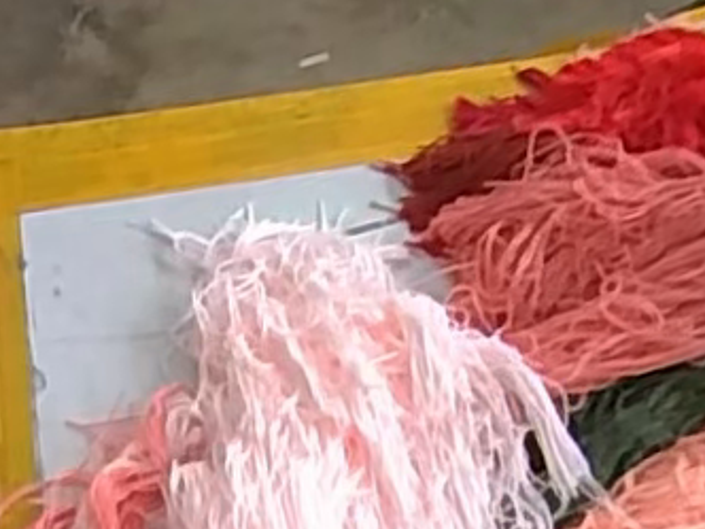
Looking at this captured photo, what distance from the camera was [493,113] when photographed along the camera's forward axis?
830 mm

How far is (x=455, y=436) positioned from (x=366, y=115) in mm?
277

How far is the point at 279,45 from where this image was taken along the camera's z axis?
1.874 meters

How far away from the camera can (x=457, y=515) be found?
629 mm

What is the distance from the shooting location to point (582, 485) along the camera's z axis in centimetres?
65.2

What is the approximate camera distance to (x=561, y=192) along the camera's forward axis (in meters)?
0.725

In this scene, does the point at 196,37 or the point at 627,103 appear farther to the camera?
the point at 196,37

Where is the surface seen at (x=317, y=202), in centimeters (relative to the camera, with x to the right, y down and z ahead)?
(-2.2, -3.9, 79.5)

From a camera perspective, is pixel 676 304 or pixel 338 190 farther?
pixel 338 190

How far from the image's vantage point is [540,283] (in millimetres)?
716

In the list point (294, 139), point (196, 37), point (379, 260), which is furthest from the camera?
point (196, 37)

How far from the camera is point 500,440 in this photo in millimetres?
653

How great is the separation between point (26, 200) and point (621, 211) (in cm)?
36.2

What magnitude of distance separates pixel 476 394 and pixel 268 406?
0.105 metres

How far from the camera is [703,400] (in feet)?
2.188

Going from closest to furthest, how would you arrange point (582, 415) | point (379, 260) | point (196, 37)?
point (582, 415) < point (379, 260) < point (196, 37)

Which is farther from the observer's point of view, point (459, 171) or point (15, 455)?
point (459, 171)

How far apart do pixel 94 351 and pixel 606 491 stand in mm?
283

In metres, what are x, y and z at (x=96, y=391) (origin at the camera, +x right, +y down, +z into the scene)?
(-0.144, 0.072, 0.701)

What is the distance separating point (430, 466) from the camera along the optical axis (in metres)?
0.639

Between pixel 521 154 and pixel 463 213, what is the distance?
0.165 feet

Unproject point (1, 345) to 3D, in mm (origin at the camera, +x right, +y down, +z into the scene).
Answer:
(-203, 48, 710)

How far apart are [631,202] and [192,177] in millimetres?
273
